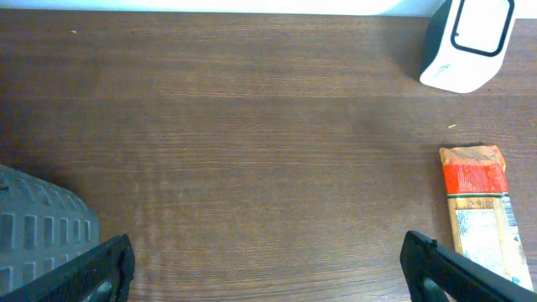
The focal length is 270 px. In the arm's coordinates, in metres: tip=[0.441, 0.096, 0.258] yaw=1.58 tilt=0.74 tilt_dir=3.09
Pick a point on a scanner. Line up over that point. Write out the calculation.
Scanner: at (466, 42)
Where the gripper would land: (256, 234)
Error right in the image ≈ 0.281 m
Error up in the image ≈ 0.255 m
Image right, in the arm's axes = (cos(yaw), sin(yaw)) = (cos(1.58), sin(1.58)) = (-0.009, 1.000)
Image up, in the arm's axes = (-sin(yaw), cos(yaw)) = (-1.000, -0.009)
Move = error right · image right + error up · image up = 0.281 · (-0.009, 1.000) + 0.255 · (-1.000, -0.009) = (-0.258, 0.279) m
Target = tip + move = (0.441, 0.096) + (-0.258, 0.279) = (0.183, 0.375) m
Distance to move = √((-0.258)² + 0.279²) = 0.380 m
Lined up before the move (within 0.02 m)? 0.380 ≥ 0.02, so no
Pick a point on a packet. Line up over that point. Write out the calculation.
Packet: at (482, 213)
Where the gripper would land: (256, 234)
Error right in the image ≈ 0.296 m
Error up in the image ≈ 0.028 m
Image right, in the arm's axes = (cos(yaw), sin(yaw)) = (cos(1.58), sin(1.58)) = (-0.009, 1.000)
Image up, in the arm's axes = (-sin(yaw), cos(yaw)) = (-1.000, -0.009)
Move = error right · image right + error up · image up = 0.296 · (-0.009, 1.000) + 0.028 · (-1.000, -0.009) = (-0.031, 0.296) m
Target = tip + move = (0.441, 0.096) + (-0.031, 0.296) = (0.410, 0.392) m
Distance to move = √((-0.031)² + 0.296²) = 0.298 m
Lined up before the move (within 0.02 m)? 0.298 ≥ 0.02, so no
